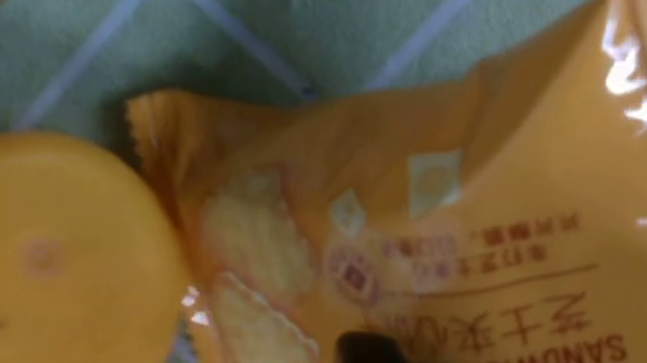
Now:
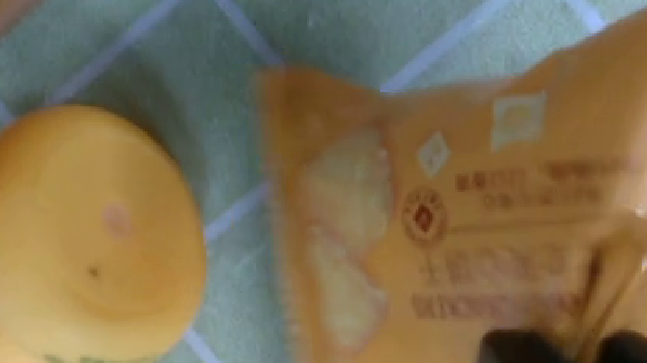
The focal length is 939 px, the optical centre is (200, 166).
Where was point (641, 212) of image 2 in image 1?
moved
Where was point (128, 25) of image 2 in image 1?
[90, 32]
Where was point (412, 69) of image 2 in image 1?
[420, 39]
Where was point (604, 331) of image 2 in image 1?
moved
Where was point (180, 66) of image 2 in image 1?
[154, 71]
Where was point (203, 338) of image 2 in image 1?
out of view
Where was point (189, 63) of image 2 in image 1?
[164, 66]
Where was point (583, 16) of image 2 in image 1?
out of view
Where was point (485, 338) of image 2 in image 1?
on the gripper
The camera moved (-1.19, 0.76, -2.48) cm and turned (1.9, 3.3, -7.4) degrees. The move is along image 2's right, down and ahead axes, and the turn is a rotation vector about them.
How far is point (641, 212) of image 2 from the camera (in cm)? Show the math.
In image 1: it moved, so can't triangulate
Estimated depth ≈ 10.5 cm
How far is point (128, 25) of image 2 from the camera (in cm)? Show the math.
In image 1: (90, 32)
Lens distortion: small
Without the rotation = (90, 32) rotated by (-1.9, -3.3, 7.4) degrees = (52, 46)
Parallax in x = 52 − 128 = -76 px
Pixels from centre = 52 − 200 = -148 px
Depth = (focal length × move right − pixels from centre × move ahead) ÷ parallax = (939 × (-1.19) − (-148) × (-2.48)) ÷ (-76) = (-1117.41 − 367.04) ÷ (-76) = -1484.45 ÷ (-76) = 19.5 cm
